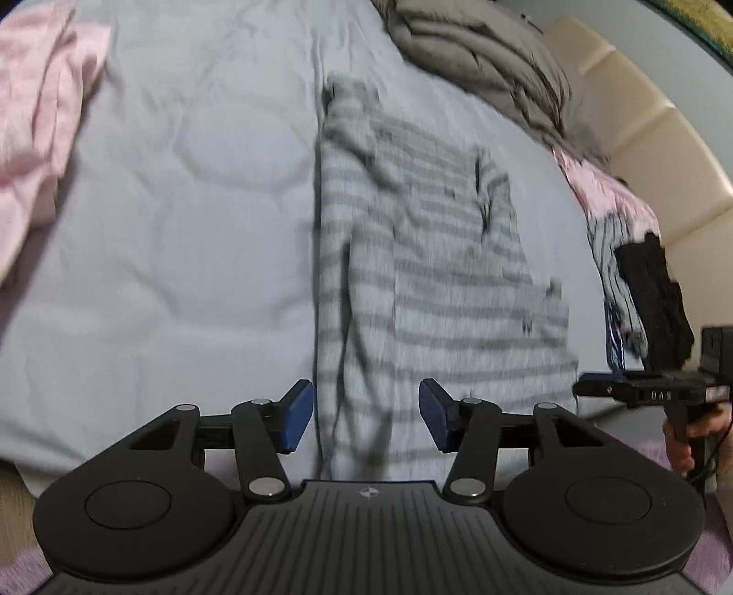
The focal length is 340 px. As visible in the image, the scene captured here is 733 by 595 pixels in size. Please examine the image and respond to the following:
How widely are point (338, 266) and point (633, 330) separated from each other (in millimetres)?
592

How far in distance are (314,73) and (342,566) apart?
0.449 meters

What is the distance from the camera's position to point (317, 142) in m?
0.291

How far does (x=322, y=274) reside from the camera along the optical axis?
0.746 feet

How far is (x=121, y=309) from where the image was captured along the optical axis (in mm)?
159

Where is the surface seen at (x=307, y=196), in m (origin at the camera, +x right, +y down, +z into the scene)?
(-0.052, -0.086, 0.259)

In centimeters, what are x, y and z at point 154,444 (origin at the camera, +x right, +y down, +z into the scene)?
(-5.7, 3.7, 7.0)

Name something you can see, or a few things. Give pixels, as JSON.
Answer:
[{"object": "striped shirt", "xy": [435, 256]}]

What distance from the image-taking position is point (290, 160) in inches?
10.41

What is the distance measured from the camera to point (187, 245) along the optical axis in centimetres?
19.3

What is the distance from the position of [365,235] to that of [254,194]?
9.0cm

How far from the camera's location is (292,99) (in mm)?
301

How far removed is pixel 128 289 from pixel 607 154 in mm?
1323

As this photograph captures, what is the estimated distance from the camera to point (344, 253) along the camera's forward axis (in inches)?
9.17

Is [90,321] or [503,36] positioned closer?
[90,321]

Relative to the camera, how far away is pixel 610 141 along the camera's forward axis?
93.3cm

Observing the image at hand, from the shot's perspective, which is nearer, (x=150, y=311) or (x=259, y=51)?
(x=150, y=311)

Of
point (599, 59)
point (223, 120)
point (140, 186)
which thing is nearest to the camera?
point (140, 186)
